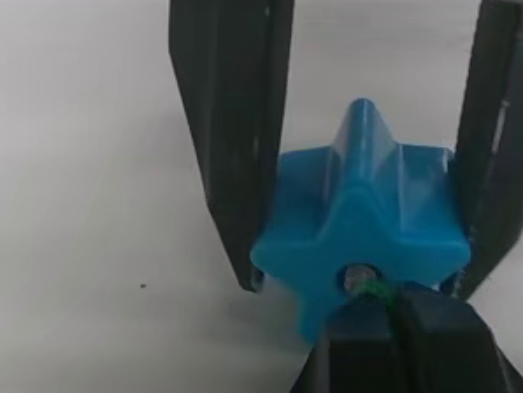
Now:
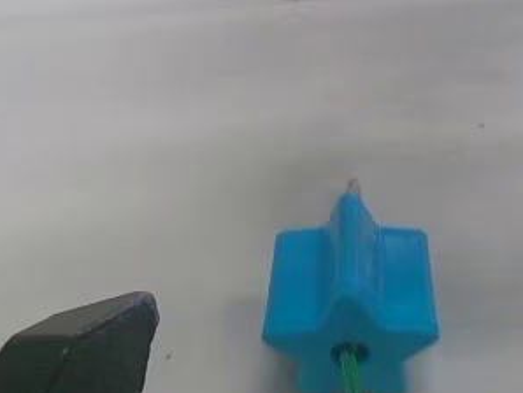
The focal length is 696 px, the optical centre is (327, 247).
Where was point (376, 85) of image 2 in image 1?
[417, 16]
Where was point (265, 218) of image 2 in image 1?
hidden
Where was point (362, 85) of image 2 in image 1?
[401, 14]
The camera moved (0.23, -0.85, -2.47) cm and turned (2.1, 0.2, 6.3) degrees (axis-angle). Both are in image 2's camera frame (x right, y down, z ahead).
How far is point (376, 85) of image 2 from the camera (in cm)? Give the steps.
Match in image 1: (417, 16)
Lens distortion: small
With the camera's turn undone = (417, 16) rotated by (-2.1, -0.2, -6.3) degrees = (389, 36)
Disparity in y = 36 − 85 = -49 px
Pixels from centre = 36 − 247 = -211 px
Depth = (focal length × move down − pixels from centre × move ahead) ÷ disparity = (696 × (-0.85) − (-211) × (-2.47)) ÷ (-49) = (-591.6 − 521.17) ÷ (-49) = -1112.77 ÷ (-49) = 22.7 cm
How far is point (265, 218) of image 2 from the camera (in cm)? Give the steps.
Match in image 1: hidden, so can't triangulate
Estimated depth ≈ 18.2 cm
